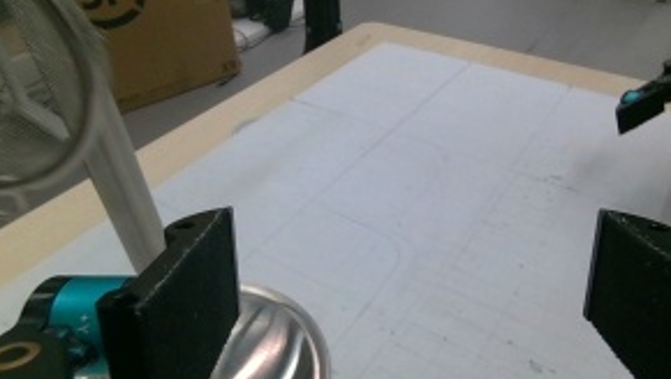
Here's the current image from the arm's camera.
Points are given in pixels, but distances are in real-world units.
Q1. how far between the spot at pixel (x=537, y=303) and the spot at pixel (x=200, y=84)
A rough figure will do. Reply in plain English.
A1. The distance of the spot at pixel (x=537, y=303) from the spot at pixel (x=200, y=84) is about 1878 millimetres.

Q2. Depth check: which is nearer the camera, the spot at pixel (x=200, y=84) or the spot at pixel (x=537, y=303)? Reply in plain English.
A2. Between the spot at pixel (x=537, y=303) and the spot at pixel (x=200, y=84), the nearer to the camera turns out to be the spot at pixel (x=537, y=303).

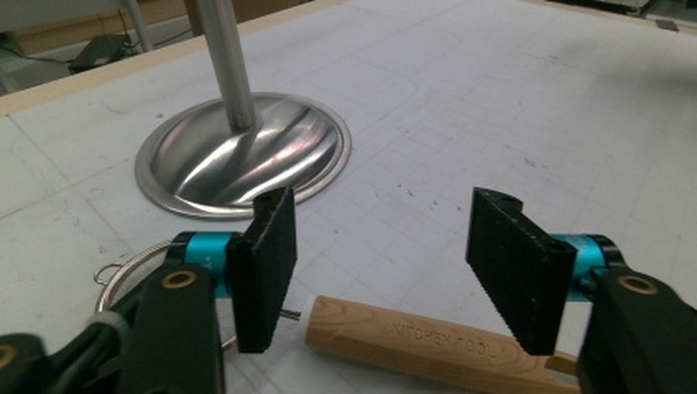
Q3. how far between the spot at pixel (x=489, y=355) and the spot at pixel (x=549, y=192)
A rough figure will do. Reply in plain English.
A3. The distance of the spot at pixel (x=489, y=355) from the spot at pixel (x=549, y=192) is about 133 millimetres.

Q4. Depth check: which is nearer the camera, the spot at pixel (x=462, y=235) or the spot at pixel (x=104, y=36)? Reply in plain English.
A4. Between the spot at pixel (x=104, y=36) and the spot at pixel (x=462, y=235), the nearer to the camera turns out to be the spot at pixel (x=462, y=235).

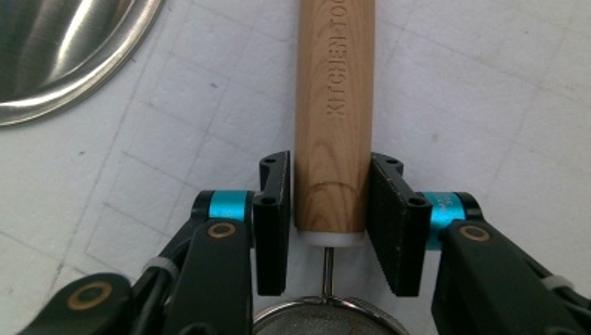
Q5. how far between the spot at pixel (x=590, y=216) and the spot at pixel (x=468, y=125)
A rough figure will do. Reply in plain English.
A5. The distance of the spot at pixel (x=590, y=216) from the spot at pixel (x=468, y=125) is about 48 millimetres.

